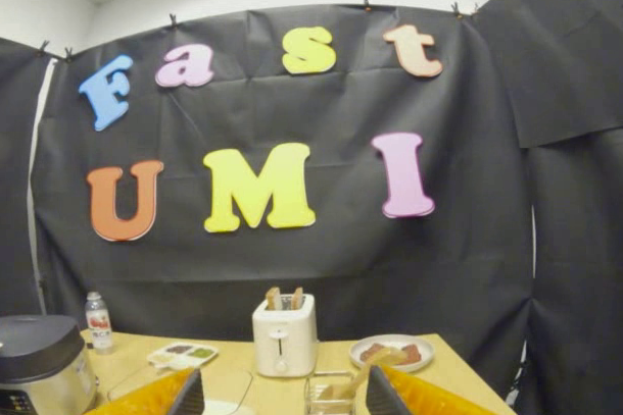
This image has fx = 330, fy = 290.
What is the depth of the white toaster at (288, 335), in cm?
70.3
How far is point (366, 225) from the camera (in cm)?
95.6
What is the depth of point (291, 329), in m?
0.653
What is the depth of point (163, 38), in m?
1.106
